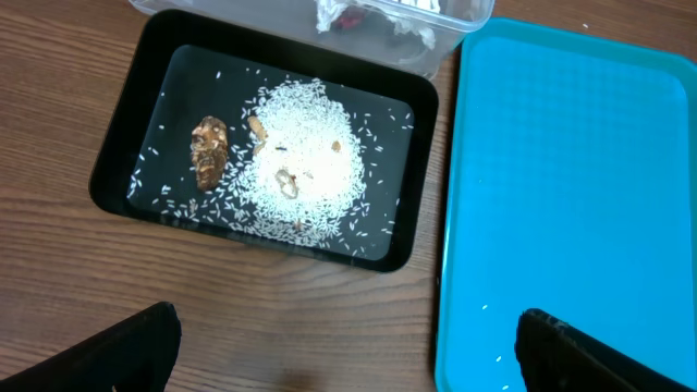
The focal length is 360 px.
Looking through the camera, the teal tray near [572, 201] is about 37.6 cm away.
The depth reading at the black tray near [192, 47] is 34.3 cm.
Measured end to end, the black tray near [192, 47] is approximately 27.0 cm.
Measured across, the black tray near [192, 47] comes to 18.9 cm.
